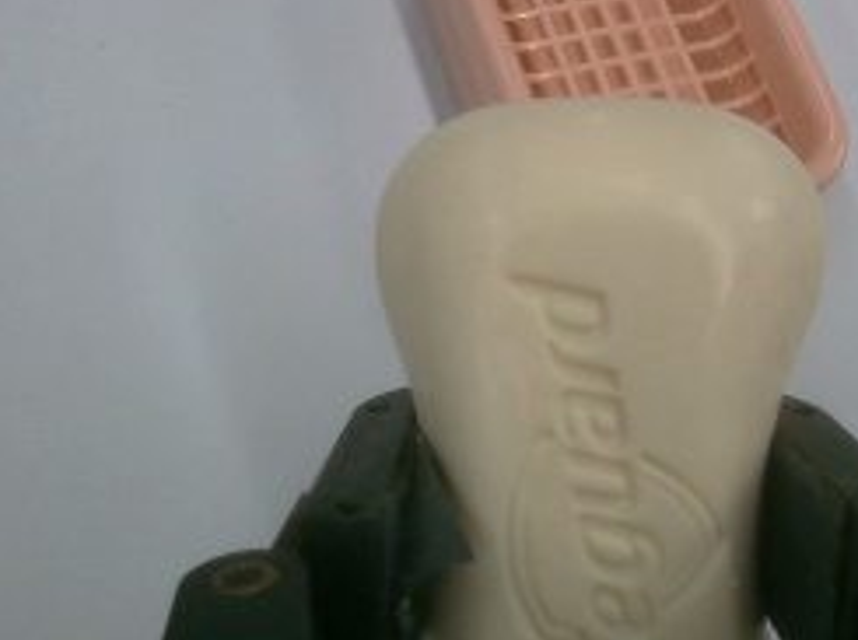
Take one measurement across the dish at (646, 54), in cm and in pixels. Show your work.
Actual size: about 9.6 cm
Edges: (443, 78), (824, 78)
Size in pixels = 824 - 443 = 381 px
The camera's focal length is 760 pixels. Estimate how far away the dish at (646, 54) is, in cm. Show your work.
Depth = focal length * actual size / size in pixels = 760 * 9.6 / 381 = 19.1 cm
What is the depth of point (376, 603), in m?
0.07
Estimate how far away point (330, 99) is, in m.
0.20
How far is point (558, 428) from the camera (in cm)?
8.2
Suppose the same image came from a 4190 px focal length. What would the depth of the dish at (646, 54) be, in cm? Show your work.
Depth = focal length * actual size / size in pixels = 4190 * 9.6 / 381 = 105.6 cm
